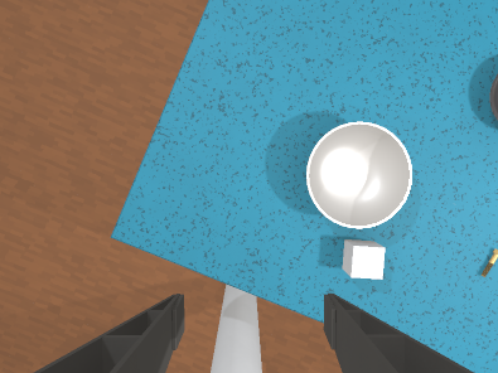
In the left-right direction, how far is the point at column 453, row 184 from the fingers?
right: 254 mm
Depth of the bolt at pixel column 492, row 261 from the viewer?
about 449 mm
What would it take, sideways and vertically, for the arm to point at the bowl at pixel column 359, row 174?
right: 132 mm, up: 52 mm
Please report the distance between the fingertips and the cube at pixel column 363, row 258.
about 284 mm
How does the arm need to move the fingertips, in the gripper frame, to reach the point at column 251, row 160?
left: 4 mm, up: 70 mm, forward: 286 mm
